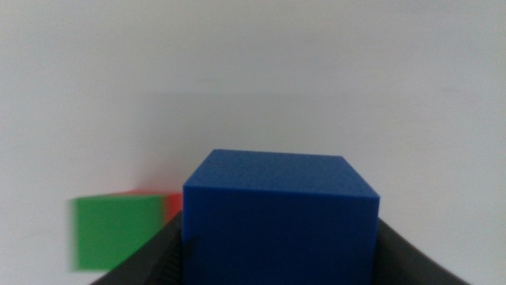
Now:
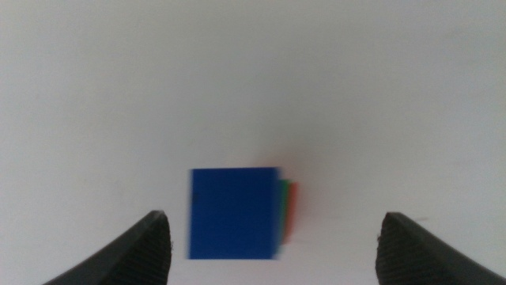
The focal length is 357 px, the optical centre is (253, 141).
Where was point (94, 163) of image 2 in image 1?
out of view
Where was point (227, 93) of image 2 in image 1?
[128, 87]
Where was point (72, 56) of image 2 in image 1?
out of view
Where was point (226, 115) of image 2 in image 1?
[129, 111]
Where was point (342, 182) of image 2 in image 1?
hidden
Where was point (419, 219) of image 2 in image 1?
hidden
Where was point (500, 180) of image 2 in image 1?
[409, 161]
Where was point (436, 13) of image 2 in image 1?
out of view
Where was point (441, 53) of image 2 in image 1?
[349, 33]
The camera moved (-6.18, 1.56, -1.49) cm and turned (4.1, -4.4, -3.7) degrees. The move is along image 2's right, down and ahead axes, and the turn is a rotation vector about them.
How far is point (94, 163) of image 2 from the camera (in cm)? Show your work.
Same point in image 1: out of view, so can't triangulate
Depth ≈ 37.1 cm
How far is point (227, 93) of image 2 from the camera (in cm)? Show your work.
Same point in image 1: (128, 87)
Lens distortion: small
Without the rotation = (128, 87) rotated by (-4.1, 4.4, 3.7) degrees = (162, 107)
Disparity in x = 162 − 227 = -65 px
Pixels from centre = 162 − 253 = -91 px
Depth = (focal length × move right − pixels from centre × move ahead) / disparity = (357 × (-6.18) − (-91) × (-1.49)) / (-65) = (-2206.26 − 135.59) / (-65) = -2341.85 / (-65) = 36.0 cm
